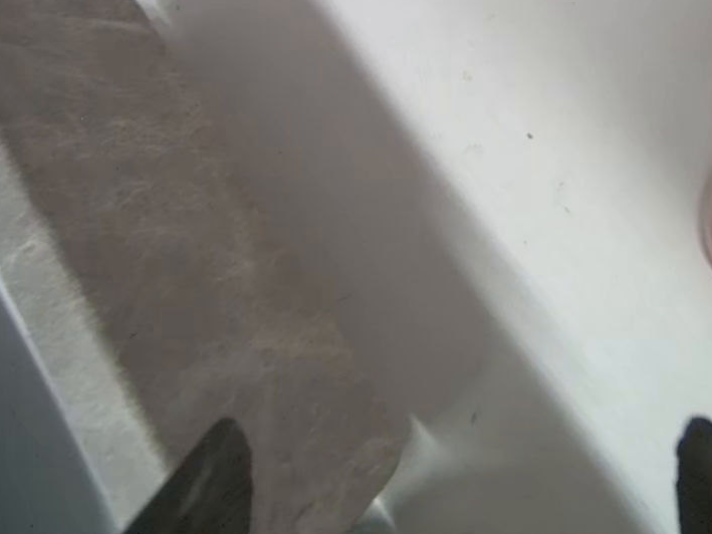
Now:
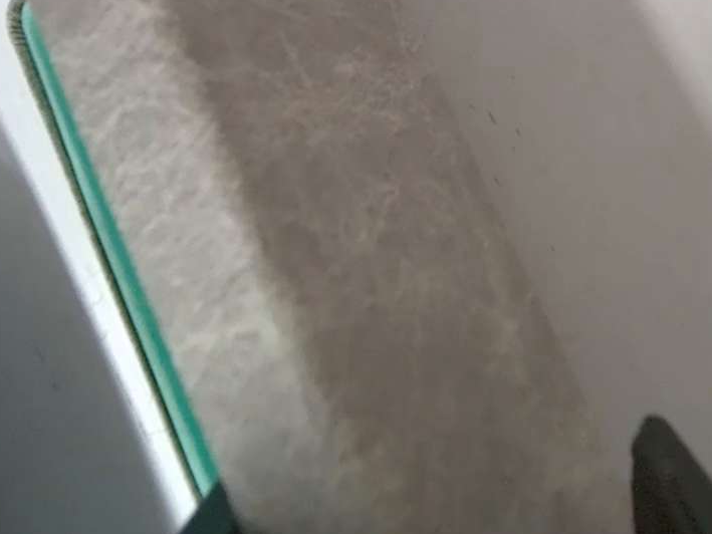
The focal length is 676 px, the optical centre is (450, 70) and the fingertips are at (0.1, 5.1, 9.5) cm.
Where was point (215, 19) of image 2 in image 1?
[13, 101]
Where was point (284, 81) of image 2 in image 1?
[61, 130]
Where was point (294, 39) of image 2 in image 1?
[75, 110]
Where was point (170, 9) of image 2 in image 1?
out of view
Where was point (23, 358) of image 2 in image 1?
out of view
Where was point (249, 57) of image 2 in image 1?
[36, 118]
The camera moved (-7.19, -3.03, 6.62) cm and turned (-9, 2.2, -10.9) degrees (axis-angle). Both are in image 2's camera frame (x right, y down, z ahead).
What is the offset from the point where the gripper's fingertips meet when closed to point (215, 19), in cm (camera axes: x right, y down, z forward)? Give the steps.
Match in image 1: (13, 101)
Lens distortion: small
Corrected for the turn = (13, 101) rotated by (9, -2.2, 10.9) degrees = (-19, -95)
Shift in x = -19 - 215 = -234 px
Pixels from centre = -19 - 450 = -469 px
Depth = (focal length × move right - pixels from centre × move ahead) / shift = (676 × (-7.19) - (-469) × 6.62) / (-234) = (-4860.44 - (-3104.78)) / (-234) = -1755.66 / (-234) = 7.5 cm
Right of the camera = (x - centre x) × depth / focal length = (215 - 450) × 7.5 / 676 = -2.6 cm
Down from the camera = (y - centre y) × depth / focal length = (19 - 70) × 7.5 / 676 = -0.6 cm
From the fingertips = (right, down, depth) - fingertips = (-2.6, -0.6, 7.5) - (0.1, 5.1, 9.5) = (-2.7, -5.7, -2.0) cm
Would the fingertips close on that exact spot? no
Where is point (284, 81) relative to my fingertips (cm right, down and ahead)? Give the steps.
Match in image 1: (61, 130)
Lens distortion: small
Corrected for the turn = (61, 130) rotated by (9, -2.2, 10.9) degrees = (29, -55)
Shift in x = 29 - 284 = -255 px
Pixels from centre = 29 - 450 = -421 px
Depth = (focal length × move right - pixels from centre × move ahead) / shift = (676 × (-7.19) - (-421) × 6.62) / (-255) = (-4860.44 - (-2787.02)) / (-255) = -2073.42 / (-255) = 8.1 cm
Right of the camera = (x - centre x) × depth / focal length = (284 - 450) × 8.1 / 676 = -2.0 cm
Down from the camera = (y - centre y) × depth / focal length = (81 - 70) × 8.1 / 676 = 0.1 cm
From the fingertips = (right, down, depth) - fingertips = (-2.0, 0.1, 8.1) - (0.1, 5.1, 9.5) = (-2.1, -5.0, -1.4) cm
Would the fingertips close on that exact spot? no
